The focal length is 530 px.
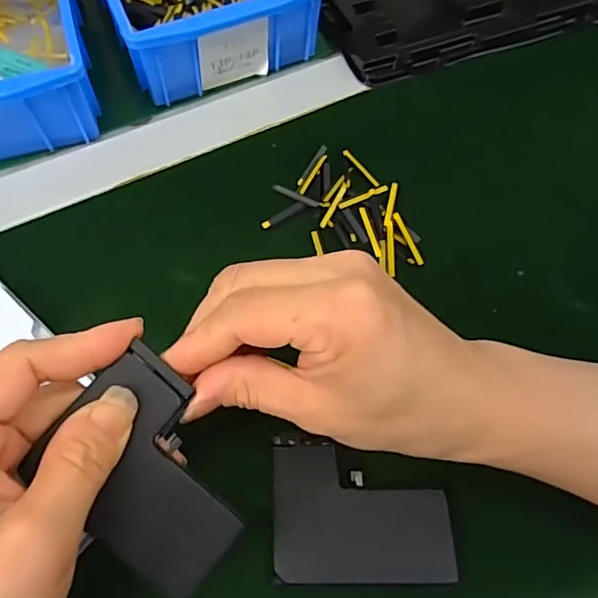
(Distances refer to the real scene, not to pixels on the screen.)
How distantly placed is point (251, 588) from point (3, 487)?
0.121 meters

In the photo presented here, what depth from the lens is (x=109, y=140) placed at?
13.44 inches

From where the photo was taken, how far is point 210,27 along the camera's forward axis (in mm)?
308

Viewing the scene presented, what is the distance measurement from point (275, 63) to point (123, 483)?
0.944 feet

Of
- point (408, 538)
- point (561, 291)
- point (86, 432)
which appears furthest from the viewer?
point (561, 291)

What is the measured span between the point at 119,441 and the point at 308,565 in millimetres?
105

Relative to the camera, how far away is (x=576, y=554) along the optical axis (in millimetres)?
247

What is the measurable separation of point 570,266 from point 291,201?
0.524 ft

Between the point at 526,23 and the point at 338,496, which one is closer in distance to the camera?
the point at 338,496

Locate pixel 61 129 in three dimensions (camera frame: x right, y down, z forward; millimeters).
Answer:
(-150, -107, 318)

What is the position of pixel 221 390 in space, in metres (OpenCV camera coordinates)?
(-0.029, 0.033, 0.200)

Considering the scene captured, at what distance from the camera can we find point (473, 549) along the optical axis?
244 mm

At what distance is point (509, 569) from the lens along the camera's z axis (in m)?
0.243

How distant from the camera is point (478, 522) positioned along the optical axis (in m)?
0.247

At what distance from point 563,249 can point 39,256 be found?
30.0cm

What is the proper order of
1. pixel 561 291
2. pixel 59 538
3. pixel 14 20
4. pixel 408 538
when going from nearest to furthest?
pixel 59 538
pixel 408 538
pixel 561 291
pixel 14 20

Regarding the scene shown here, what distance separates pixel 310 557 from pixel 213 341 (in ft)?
0.371

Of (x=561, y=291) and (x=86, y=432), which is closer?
(x=86, y=432)

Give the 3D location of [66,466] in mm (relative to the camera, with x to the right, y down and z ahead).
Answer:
(-74, 52, 169)

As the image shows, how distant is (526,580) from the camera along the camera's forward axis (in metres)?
0.242

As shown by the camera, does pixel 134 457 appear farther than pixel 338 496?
No

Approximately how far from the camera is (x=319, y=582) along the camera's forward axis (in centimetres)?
23.7

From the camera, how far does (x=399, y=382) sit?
184 millimetres
